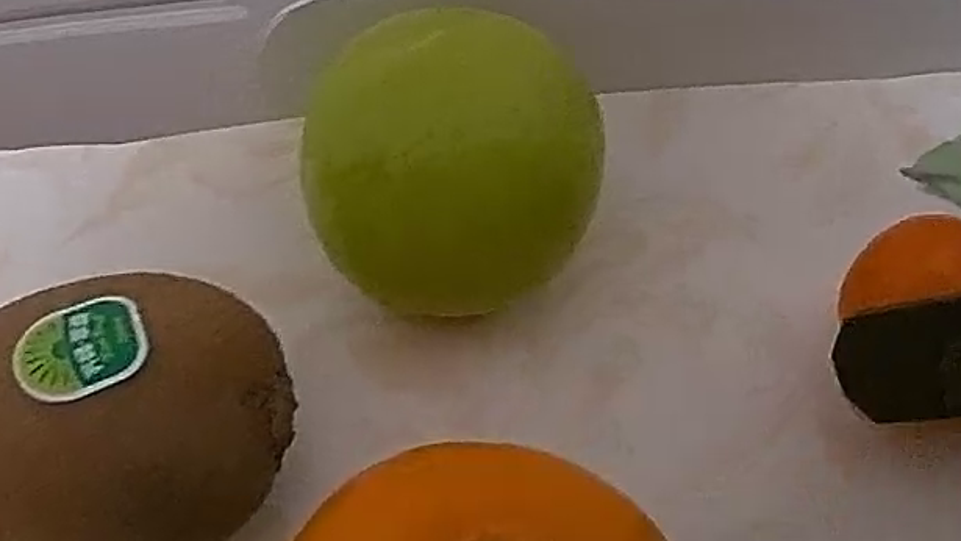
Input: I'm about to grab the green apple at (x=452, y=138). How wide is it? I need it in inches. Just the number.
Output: 2.1
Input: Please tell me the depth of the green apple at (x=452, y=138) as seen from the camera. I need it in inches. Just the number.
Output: 7.5
